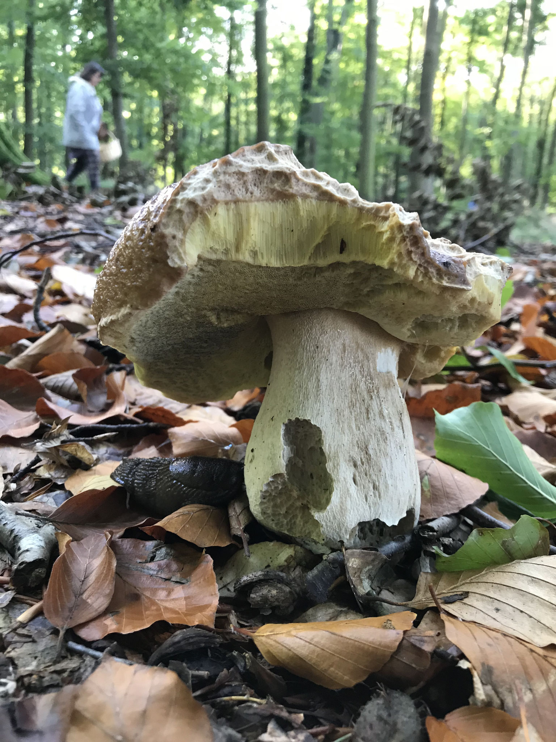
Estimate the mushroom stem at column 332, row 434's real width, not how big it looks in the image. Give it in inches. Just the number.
2.9
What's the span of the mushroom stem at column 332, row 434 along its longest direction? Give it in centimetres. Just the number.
10.7
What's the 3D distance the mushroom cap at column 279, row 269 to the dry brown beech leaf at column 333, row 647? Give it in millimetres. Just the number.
137
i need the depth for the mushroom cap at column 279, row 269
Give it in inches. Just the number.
9.5
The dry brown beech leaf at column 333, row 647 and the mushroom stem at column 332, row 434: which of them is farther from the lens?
mushroom stem
